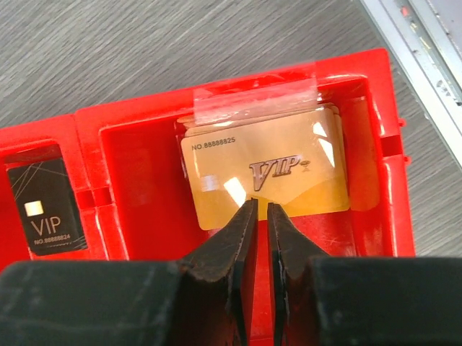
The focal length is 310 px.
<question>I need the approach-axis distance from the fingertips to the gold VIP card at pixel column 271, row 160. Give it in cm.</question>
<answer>Around 3.0 cm to go.</answer>
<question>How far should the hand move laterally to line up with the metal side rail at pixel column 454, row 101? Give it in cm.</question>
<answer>Just about 12.6 cm right.</answer>
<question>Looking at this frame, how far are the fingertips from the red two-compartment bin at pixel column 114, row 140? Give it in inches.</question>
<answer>2.8 in in a straight line.</answer>
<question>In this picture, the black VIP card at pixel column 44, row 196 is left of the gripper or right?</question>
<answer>Going by the photo, left.</answer>
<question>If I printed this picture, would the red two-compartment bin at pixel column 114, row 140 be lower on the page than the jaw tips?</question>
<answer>No.</answer>
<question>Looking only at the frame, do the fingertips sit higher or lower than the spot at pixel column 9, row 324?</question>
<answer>The fingertips are higher in the frame.</answer>
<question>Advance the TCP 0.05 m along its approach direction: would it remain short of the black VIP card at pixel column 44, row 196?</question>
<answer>No</answer>
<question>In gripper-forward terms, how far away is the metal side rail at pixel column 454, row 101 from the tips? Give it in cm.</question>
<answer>8.4 cm in the pointing direction.</answer>
